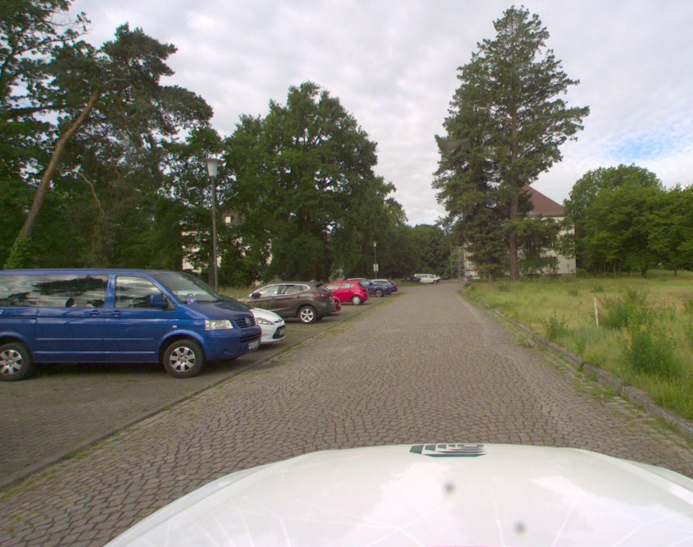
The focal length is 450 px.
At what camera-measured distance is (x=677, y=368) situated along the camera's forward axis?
16.4 ft

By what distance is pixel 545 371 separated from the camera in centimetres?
663

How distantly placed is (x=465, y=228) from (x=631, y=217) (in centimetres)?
1906

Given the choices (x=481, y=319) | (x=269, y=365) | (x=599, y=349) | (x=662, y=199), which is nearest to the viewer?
(x=599, y=349)

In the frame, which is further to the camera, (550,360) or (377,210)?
(377,210)

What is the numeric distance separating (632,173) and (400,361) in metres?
69.7

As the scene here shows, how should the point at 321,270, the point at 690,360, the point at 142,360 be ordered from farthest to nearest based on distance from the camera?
the point at 321,270
the point at 142,360
the point at 690,360

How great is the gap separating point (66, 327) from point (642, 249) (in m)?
53.6

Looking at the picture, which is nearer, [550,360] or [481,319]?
[550,360]

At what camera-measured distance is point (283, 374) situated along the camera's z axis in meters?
8.13

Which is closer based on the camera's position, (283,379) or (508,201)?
(283,379)

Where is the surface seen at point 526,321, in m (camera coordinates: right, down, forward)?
(5.32, 1.42, 12.58)

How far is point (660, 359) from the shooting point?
5118mm

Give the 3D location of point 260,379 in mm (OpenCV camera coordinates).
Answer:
(-1319, 1727, 7956)

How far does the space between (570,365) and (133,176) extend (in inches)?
1430

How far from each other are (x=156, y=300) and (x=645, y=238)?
181 feet

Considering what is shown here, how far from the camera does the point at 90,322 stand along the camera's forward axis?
356 inches

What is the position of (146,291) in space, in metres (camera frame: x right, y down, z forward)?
(-3.91, 0.38, 10.35)

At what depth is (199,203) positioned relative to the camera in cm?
5068

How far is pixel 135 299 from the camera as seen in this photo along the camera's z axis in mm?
9910

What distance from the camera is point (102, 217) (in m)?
35.2

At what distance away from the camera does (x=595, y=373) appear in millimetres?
6203

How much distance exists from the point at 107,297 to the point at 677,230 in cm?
4845
